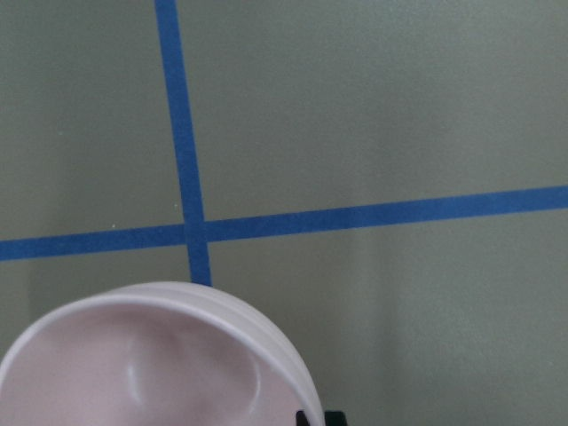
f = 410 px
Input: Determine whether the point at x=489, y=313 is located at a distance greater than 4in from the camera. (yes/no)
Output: yes
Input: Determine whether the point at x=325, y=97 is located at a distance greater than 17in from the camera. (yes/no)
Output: no
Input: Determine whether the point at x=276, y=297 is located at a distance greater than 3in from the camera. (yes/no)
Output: yes
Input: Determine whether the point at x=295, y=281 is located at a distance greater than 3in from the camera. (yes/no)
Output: yes
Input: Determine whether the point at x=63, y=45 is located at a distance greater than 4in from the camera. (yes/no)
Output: yes
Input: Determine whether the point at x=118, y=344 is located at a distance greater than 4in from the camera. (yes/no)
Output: yes
